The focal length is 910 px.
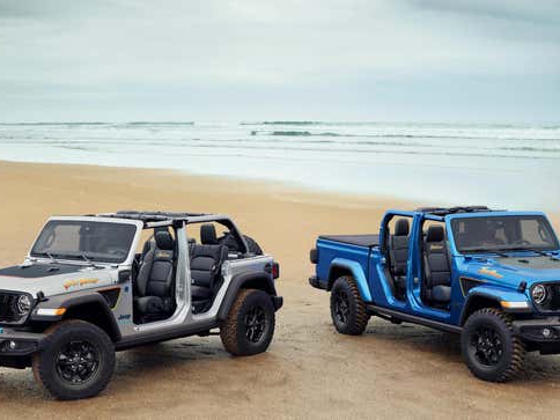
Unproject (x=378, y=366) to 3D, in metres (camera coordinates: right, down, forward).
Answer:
(1.10, 1.73, 10.04)

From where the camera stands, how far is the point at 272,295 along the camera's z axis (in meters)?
10.9

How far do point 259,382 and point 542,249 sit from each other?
373cm

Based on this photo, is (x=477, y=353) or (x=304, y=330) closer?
(x=477, y=353)

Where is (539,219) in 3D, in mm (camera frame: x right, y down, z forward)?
(3127, 111, 10885)

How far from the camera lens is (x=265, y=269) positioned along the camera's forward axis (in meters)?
10.8

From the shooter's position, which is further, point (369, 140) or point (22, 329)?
point (369, 140)

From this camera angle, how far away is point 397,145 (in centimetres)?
5664

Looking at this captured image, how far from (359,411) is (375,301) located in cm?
328

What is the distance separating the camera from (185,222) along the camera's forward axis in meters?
9.91

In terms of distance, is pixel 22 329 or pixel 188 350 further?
pixel 188 350

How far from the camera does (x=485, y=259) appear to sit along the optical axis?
33.0 feet

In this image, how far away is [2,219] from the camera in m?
22.4

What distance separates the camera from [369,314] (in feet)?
38.3

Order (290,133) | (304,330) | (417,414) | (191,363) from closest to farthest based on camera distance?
(417,414) < (191,363) < (304,330) < (290,133)

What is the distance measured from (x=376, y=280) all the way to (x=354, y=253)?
625 millimetres

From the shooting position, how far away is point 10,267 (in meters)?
9.12

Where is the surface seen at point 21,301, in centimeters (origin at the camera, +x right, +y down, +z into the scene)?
(-232, 82, 815)

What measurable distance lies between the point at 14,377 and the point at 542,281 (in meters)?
5.45

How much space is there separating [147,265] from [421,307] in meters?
3.26

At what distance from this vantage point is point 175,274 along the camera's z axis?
31.9 feet

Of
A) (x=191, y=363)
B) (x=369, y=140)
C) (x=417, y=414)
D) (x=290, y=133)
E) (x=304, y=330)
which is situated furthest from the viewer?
(x=290, y=133)

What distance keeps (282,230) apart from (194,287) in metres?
11.0
